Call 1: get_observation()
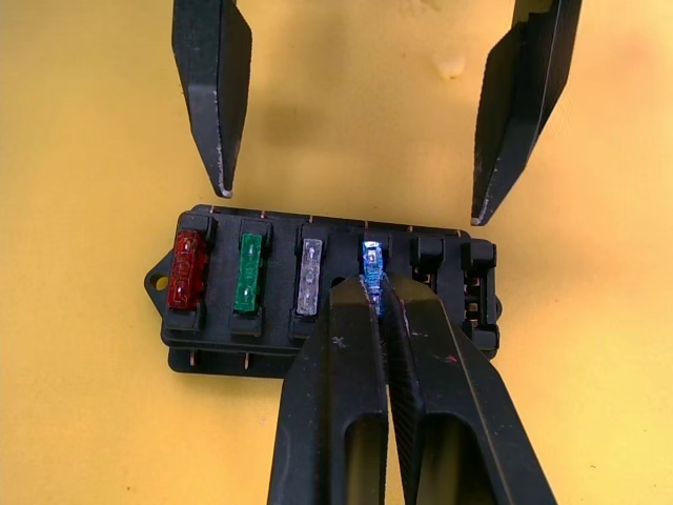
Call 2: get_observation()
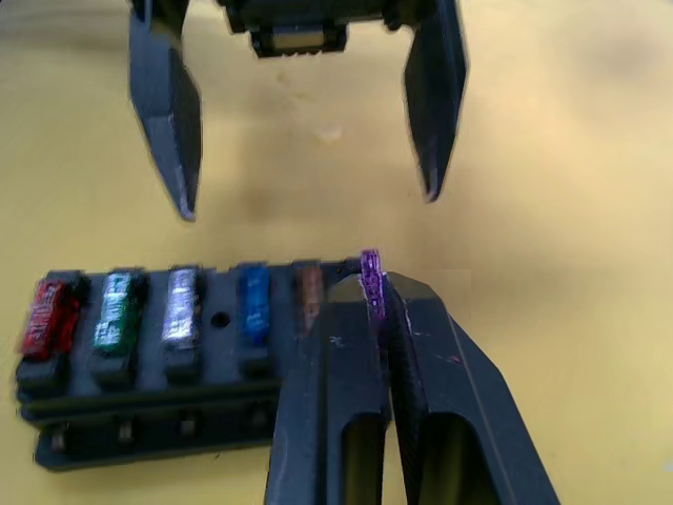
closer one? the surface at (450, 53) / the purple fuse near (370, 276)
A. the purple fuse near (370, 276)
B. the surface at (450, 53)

A.

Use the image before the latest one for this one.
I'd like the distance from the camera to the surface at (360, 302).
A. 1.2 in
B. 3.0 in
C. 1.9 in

B.

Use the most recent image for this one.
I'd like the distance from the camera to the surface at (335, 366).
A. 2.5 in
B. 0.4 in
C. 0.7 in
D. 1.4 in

A.

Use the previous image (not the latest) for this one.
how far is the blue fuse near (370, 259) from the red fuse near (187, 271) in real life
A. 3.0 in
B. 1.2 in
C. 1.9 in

C.

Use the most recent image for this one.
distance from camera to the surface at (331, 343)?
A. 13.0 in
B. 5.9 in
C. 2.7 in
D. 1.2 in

C.

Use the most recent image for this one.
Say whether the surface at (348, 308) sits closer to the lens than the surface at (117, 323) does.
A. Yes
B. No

A.

